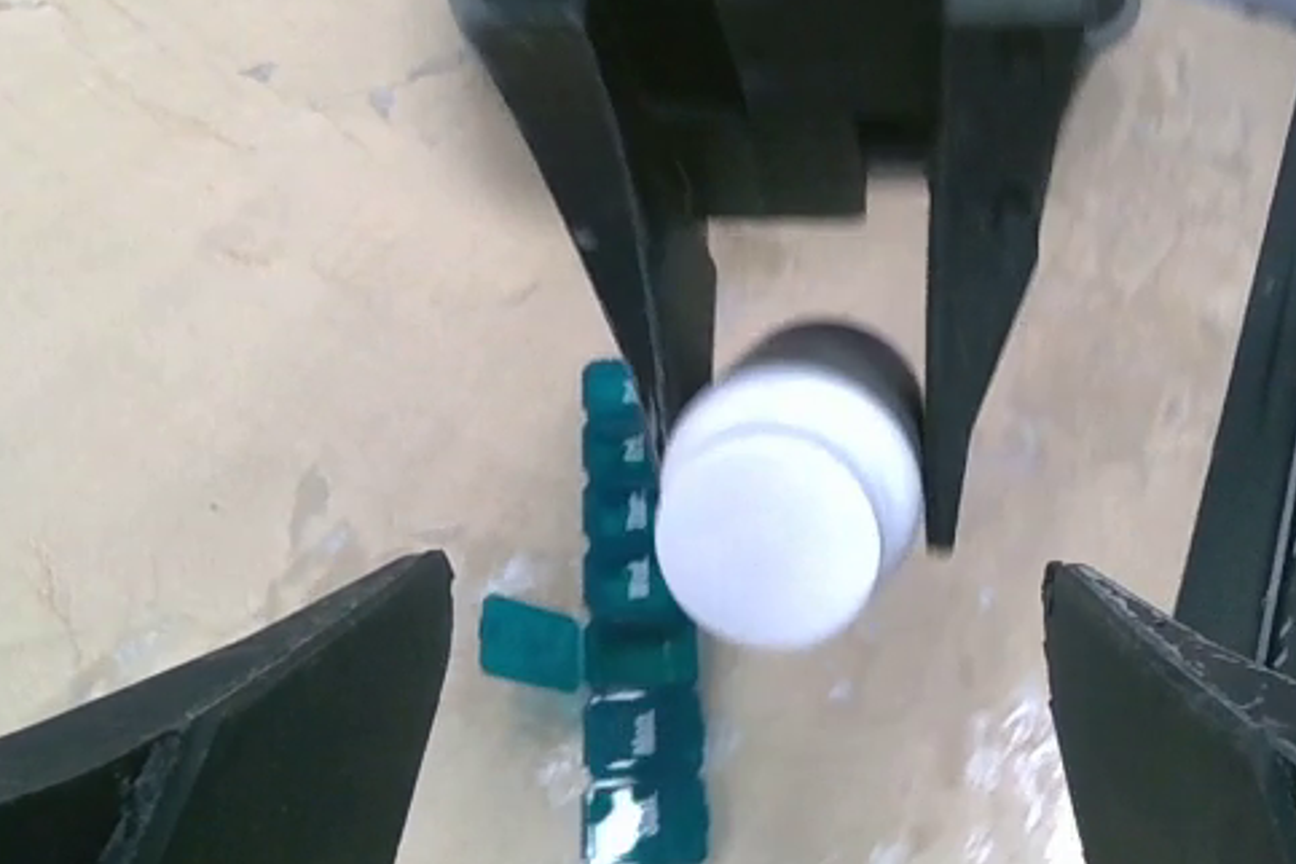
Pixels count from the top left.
will need to grip the white cap at (792, 473), how wide is it

It measures about 4.8 cm.

